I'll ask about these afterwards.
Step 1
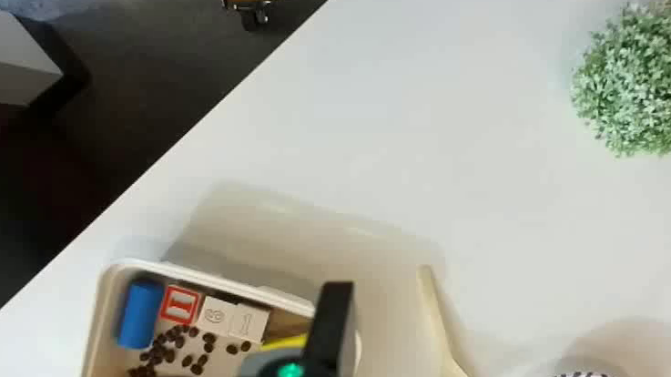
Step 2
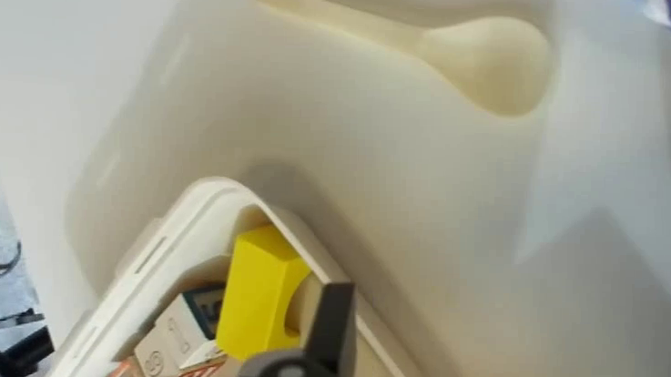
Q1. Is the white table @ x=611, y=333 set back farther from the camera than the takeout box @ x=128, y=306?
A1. No.

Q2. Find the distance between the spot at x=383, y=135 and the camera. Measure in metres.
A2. 0.296m.

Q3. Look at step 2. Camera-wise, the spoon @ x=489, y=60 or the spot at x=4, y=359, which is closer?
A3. The spoon @ x=489, y=60.

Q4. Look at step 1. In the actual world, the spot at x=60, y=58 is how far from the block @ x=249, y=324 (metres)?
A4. 0.961m.

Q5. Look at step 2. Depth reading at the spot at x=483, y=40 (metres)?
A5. 0.254m.

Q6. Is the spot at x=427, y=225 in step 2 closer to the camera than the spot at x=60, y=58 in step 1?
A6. Yes.

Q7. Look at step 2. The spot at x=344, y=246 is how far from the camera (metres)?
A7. 0.320m.

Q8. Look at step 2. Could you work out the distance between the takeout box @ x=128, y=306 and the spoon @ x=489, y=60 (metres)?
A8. 0.225m.

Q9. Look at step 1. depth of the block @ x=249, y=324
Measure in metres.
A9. 0.617m.

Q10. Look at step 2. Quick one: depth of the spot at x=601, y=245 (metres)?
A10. 0.252m.

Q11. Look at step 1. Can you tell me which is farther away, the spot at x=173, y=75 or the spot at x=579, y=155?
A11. The spot at x=173, y=75.

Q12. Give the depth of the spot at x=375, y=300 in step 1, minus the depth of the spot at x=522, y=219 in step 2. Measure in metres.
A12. 0.369m.

